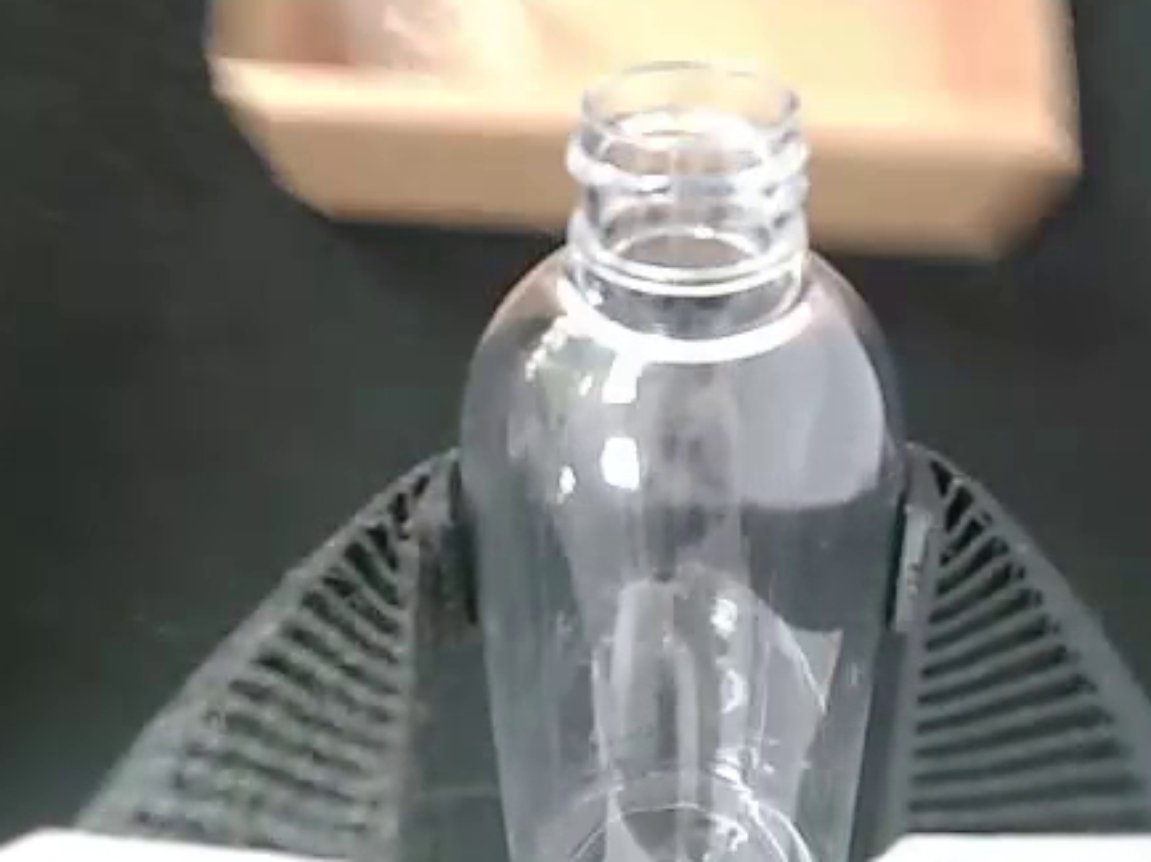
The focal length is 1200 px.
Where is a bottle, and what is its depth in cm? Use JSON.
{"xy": [680, 457], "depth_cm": 11.1}
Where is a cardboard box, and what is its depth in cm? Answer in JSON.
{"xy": [950, 165], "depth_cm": 24.6}
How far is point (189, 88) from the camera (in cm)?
27.0
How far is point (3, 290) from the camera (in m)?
0.25
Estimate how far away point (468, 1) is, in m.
0.29
